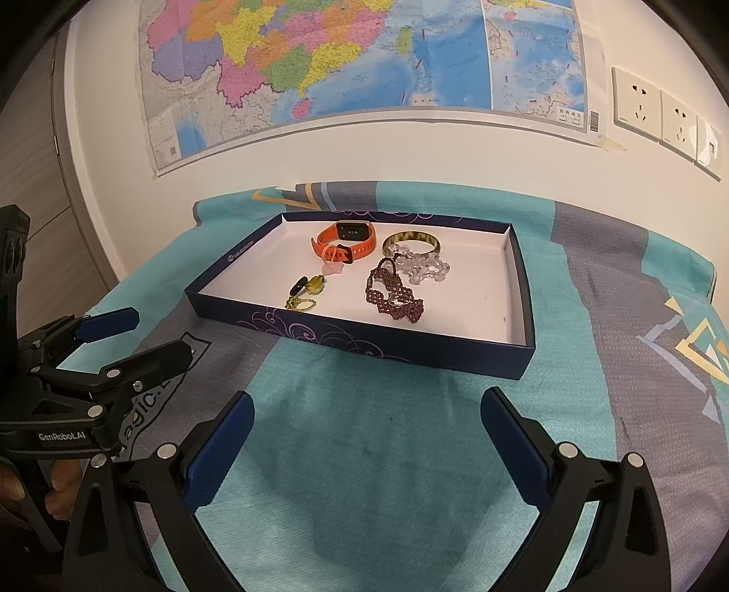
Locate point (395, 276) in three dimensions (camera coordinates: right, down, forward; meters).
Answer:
(0.026, -0.034, 0.241)

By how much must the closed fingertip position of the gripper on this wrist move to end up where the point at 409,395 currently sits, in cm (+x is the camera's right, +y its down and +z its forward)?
(2.5, 1.3, 3.6)

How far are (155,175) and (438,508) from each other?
2.889ft

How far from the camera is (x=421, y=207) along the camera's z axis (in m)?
0.363

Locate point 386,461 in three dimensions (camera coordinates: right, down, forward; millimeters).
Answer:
(11, 79, 134)

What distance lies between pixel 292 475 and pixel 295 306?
0.146 meters

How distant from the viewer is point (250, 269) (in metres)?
0.302

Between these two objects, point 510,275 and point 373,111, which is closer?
point 510,275

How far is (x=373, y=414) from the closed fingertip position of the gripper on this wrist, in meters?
0.037

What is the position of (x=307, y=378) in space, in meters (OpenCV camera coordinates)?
(-0.040, 0.043, 0.183)

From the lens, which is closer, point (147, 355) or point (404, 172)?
point (147, 355)

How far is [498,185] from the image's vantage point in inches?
12.56

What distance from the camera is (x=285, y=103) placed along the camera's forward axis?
13.23 inches

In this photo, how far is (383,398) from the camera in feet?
0.544

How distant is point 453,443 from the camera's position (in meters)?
0.137

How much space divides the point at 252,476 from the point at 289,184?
0.446m

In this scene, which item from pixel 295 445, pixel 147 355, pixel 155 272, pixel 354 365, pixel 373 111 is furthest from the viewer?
pixel 155 272

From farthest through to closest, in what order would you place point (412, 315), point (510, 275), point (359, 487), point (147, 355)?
point (510, 275) → point (412, 315) → point (359, 487) → point (147, 355)

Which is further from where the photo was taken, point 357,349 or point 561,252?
point 561,252

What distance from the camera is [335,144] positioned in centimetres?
36.5

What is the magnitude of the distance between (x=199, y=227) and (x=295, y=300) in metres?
0.421

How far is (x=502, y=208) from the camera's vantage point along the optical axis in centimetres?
31.9

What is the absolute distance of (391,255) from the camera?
10.55 inches

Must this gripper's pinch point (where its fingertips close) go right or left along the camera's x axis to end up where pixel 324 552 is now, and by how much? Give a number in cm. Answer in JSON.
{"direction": "left", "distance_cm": 2.1}

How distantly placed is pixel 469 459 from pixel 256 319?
18.2cm

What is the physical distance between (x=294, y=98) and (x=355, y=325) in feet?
1.278

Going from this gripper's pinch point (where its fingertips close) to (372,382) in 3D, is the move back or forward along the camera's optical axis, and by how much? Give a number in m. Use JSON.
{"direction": "forward", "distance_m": 0.046}
